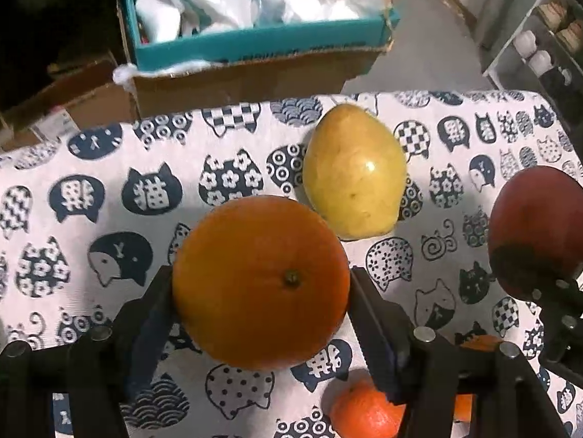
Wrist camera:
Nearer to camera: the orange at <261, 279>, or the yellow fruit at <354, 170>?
the orange
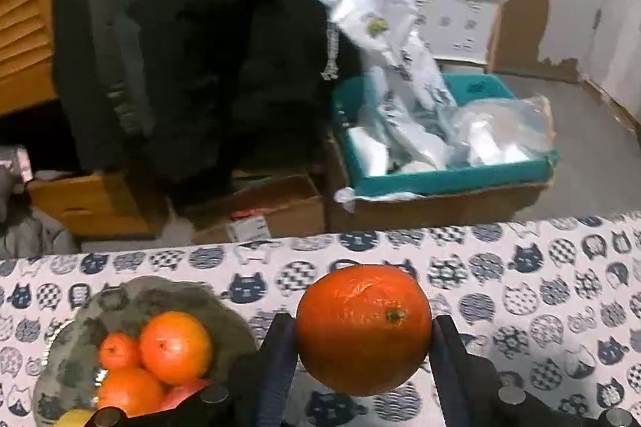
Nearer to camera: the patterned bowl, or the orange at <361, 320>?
the orange
